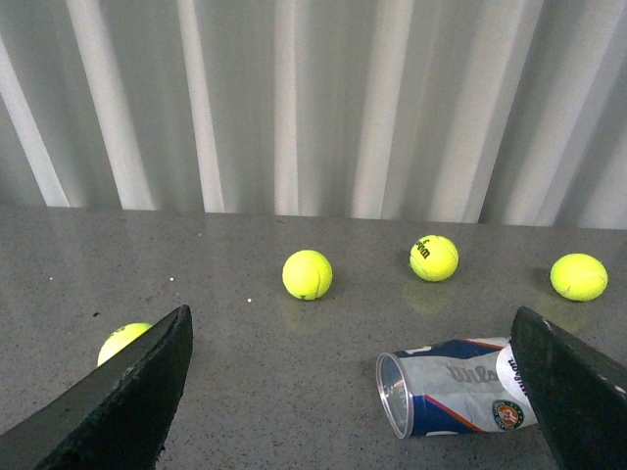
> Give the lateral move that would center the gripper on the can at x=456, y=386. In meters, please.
right: 0.108
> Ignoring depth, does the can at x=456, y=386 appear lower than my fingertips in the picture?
yes
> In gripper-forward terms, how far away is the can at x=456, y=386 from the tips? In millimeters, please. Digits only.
138
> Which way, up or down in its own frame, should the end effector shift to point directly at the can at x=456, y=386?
down
